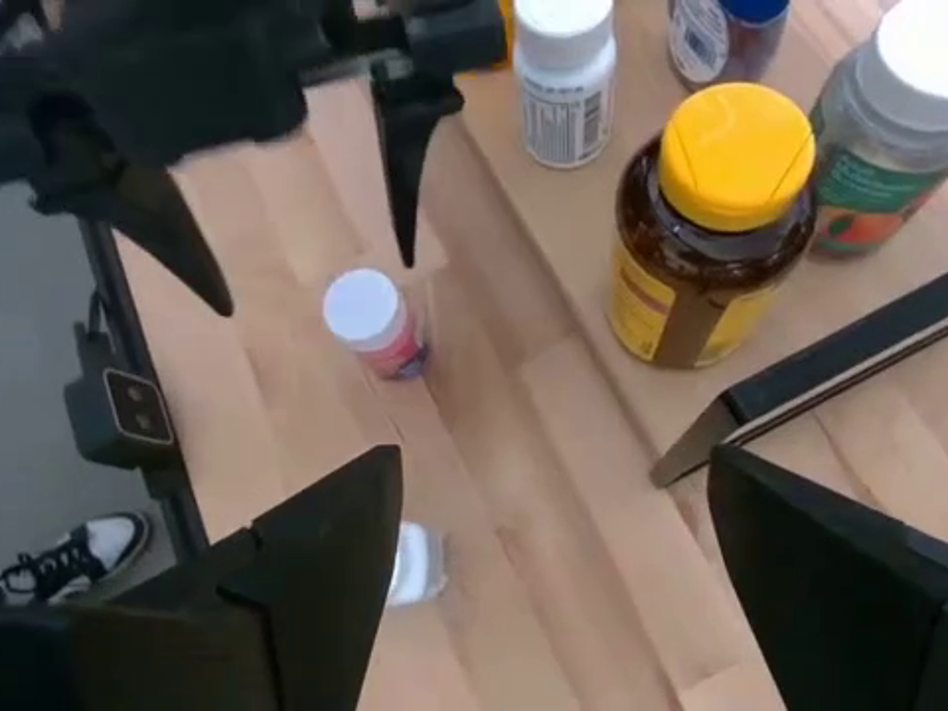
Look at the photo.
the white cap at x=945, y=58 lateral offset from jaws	right 0.14 m
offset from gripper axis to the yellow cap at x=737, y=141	right 0.06 m and up 0.05 m
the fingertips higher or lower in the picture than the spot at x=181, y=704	higher
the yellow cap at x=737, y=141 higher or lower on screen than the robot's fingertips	higher
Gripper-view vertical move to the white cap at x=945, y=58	up
